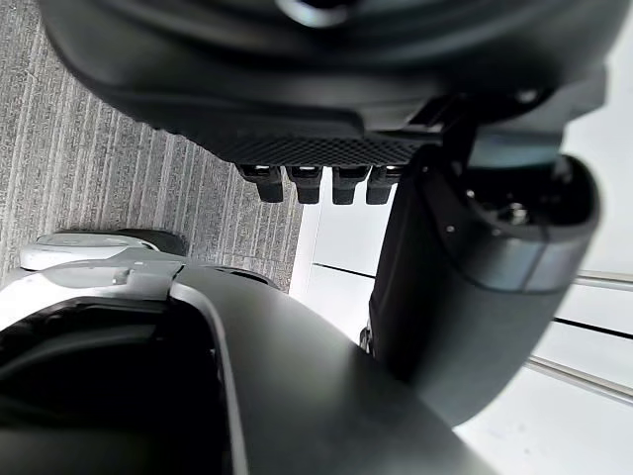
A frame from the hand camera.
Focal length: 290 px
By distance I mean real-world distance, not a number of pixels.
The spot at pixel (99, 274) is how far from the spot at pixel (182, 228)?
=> 49.3 cm.
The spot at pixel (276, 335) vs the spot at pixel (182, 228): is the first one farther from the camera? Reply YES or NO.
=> NO.
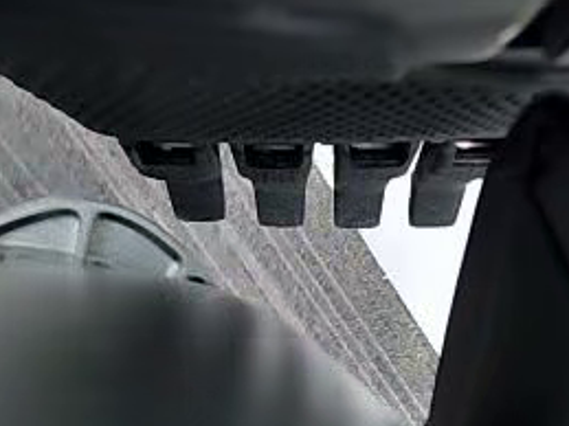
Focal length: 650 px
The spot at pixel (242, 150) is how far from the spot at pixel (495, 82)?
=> 7.0 cm.
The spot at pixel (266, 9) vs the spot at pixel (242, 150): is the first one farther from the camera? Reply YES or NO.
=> NO.
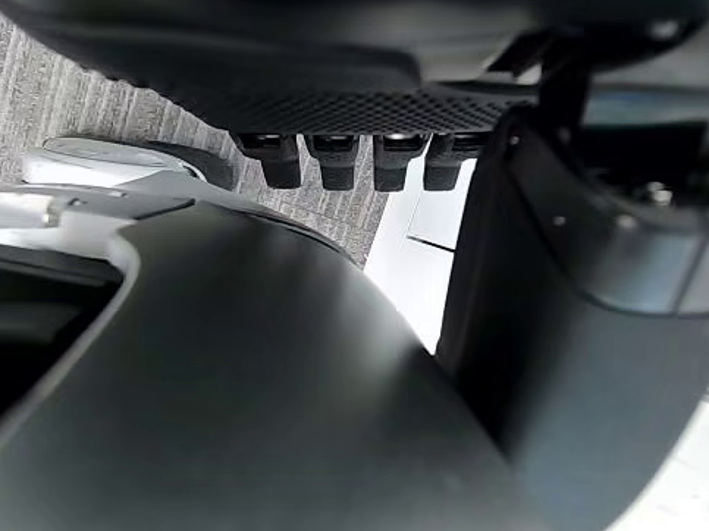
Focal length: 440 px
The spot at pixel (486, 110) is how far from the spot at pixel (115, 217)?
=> 7.7 cm.
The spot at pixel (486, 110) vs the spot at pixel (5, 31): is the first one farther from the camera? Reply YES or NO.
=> NO.
